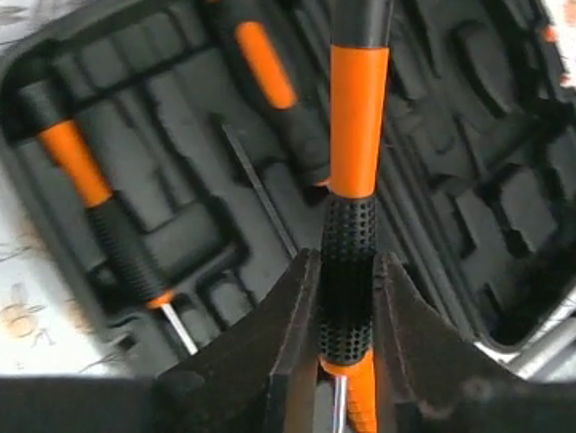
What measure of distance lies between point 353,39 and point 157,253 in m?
0.16

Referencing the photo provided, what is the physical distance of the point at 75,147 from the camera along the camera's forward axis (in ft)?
0.76

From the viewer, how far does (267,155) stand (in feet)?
0.91

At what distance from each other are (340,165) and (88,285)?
13.6 centimetres

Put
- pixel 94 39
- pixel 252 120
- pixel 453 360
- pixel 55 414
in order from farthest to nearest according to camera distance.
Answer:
pixel 252 120, pixel 94 39, pixel 453 360, pixel 55 414

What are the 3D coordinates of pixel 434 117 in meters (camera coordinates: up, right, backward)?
(0.055, 0.082, -0.339)

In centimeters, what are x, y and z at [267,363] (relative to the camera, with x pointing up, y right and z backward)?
(-1.9, -0.3, -8.3)

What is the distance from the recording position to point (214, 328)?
0.861ft

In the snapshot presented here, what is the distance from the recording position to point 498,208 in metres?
0.35

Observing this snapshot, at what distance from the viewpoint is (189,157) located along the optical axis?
254mm

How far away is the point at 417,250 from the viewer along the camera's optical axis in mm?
310

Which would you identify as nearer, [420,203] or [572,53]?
[420,203]

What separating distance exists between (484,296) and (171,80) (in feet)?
0.69

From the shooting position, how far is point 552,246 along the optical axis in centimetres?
37.6

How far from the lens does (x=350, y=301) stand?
0.460 ft

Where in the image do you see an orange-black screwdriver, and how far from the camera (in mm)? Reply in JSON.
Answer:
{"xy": [356, 96], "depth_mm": 123}

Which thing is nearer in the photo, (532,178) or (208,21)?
(208,21)
